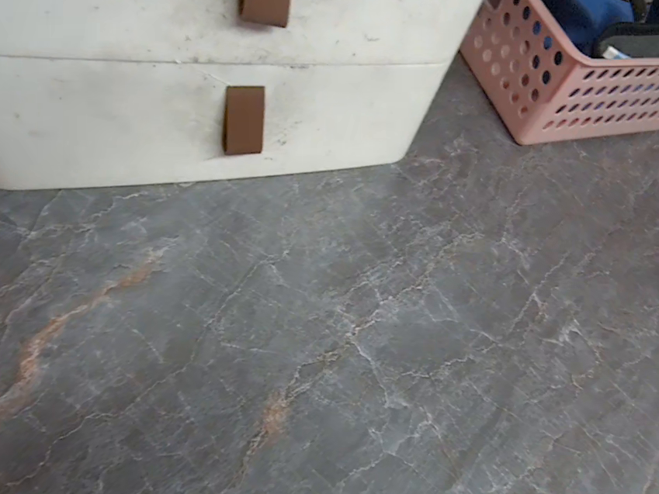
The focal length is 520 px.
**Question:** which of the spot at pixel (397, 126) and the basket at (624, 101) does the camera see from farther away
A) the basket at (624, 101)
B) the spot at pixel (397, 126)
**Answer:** A

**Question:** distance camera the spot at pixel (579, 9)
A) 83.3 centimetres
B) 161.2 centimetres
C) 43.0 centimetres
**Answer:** C

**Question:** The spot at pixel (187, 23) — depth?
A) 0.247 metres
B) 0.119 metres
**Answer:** A

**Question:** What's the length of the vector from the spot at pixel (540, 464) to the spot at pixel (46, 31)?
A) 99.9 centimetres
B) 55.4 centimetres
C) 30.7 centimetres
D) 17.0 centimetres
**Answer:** C

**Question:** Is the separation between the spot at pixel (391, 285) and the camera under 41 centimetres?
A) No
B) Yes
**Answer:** B

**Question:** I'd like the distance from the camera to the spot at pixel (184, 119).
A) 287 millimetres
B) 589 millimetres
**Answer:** A

